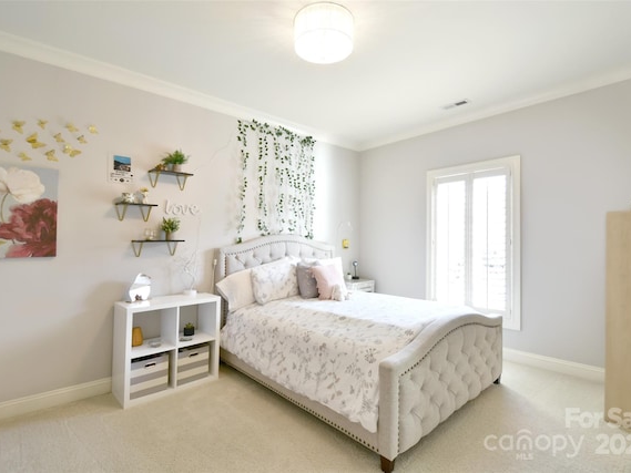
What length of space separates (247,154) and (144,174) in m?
1.10

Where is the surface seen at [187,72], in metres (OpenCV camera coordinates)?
(-1.12, -1.44, 2.91)

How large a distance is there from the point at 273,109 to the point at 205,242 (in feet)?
5.38

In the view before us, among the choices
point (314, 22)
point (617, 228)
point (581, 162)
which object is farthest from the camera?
point (581, 162)

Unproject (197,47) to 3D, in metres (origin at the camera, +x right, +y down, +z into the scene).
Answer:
(-0.89, -1.45, 2.52)

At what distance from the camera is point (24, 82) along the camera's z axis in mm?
2513

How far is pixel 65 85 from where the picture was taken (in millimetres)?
2668

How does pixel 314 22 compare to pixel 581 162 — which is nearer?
pixel 314 22

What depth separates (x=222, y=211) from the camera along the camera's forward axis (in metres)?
3.51

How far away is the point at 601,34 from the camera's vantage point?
7.43 feet

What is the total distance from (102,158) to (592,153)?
14.2 ft

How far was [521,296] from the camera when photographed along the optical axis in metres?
3.34

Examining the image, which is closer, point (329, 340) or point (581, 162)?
point (329, 340)

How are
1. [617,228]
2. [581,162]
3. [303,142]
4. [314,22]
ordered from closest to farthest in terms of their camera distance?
[314,22] < [617,228] < [581,162] < [303,142]

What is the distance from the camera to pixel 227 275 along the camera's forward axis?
11.3 feet

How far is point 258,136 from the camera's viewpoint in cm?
380

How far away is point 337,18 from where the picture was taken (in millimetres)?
1945

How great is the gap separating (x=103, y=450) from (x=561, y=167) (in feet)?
14.1

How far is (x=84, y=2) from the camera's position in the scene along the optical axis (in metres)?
2.08

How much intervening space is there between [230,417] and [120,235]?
70.1 inches

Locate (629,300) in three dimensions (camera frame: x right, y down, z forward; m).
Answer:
(2.20, 0.45, 2.23)

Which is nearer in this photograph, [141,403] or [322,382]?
[322,382]

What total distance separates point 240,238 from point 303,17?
2.27 metres
